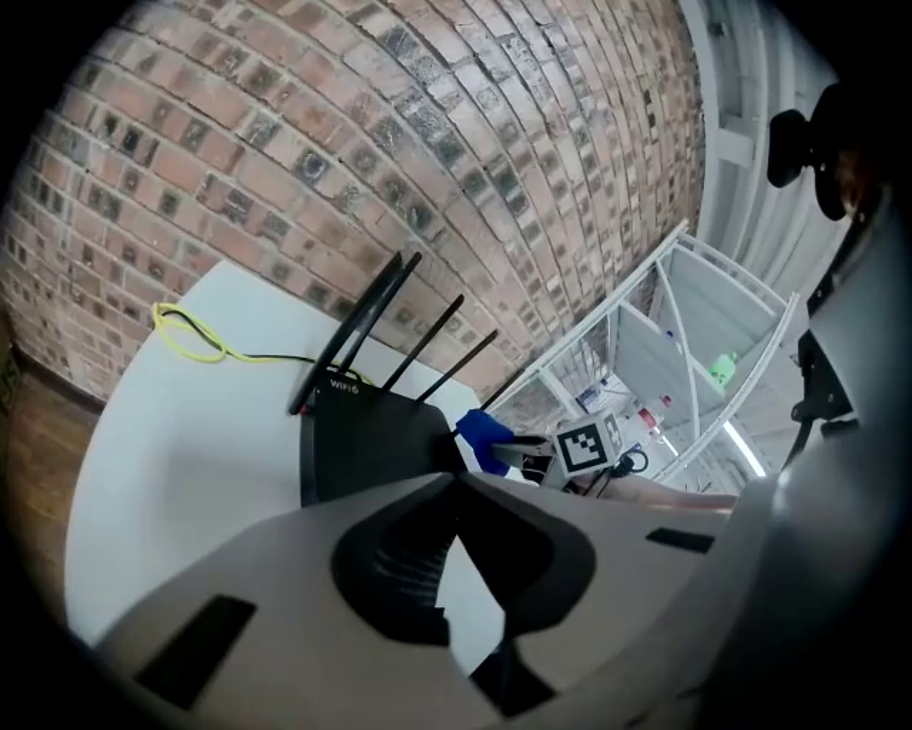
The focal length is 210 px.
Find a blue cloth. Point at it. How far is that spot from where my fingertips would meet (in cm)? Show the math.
Where the fingertips would meet: at (471, 460), depth: about 11.0 cm
Blue cloth: at (476, 427), depth: about 37.1 cm
Ahead = object depth - fingertip depth = 37.1 - 11.0 = 26.1 cm
Right of the fingertips: about 2.7 cm
Down from the fingertips: about 6.3 cm
Total distance = sqrt(ahead^2 + right^2 + down^2) = sqrt(26.1^2 + 2.7^2 + 6.3^2) = 27.0 cm
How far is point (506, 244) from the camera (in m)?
0.480
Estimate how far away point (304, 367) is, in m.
0.280
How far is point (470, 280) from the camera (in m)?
0.512
